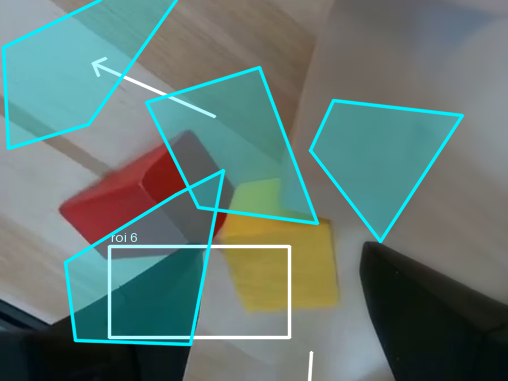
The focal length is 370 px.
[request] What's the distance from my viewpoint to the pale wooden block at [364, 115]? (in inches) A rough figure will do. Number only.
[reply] 4
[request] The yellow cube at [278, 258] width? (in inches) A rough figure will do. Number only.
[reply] 1
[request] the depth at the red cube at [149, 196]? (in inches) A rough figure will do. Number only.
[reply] 4
